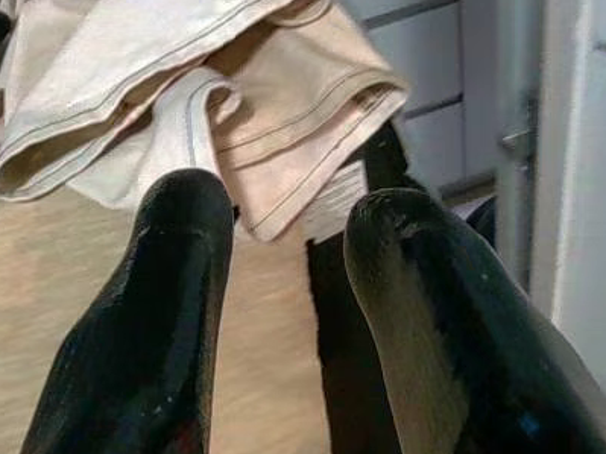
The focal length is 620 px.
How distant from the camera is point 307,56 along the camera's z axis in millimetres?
328

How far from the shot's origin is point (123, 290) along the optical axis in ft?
0.223

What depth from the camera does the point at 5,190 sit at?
1.014ft

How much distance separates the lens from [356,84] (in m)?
0.329

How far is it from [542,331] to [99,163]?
11.21 inches

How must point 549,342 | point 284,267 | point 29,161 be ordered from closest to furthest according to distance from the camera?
point 549,342 < point 29,161 < point 284,267

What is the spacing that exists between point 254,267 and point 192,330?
31.5 centimetres

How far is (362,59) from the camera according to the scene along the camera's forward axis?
0.338 metres

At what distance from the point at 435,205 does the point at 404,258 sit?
13mm

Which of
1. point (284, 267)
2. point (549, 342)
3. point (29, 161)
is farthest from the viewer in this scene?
point (284, 267)

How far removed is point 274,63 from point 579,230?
0.192 meters

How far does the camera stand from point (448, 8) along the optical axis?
1054 mm

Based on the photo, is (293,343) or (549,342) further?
(293,343)

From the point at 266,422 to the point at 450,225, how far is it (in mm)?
392

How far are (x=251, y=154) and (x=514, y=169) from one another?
156 millimetres

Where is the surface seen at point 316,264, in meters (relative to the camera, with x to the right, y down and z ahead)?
(0.007, 0.024, 0.402)

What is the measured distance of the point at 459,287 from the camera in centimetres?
7.2

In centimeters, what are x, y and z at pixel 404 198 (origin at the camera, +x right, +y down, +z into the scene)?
(1.5, -0.4, 9.5)

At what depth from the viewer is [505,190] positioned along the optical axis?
388mm

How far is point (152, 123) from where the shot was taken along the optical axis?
316 millimetres

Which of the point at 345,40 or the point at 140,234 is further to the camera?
the point at 345,40

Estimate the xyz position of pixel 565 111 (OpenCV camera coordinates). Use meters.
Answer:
(0.131, -0.059, 0.319)

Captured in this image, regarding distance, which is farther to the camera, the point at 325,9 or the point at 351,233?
the point at 325,9
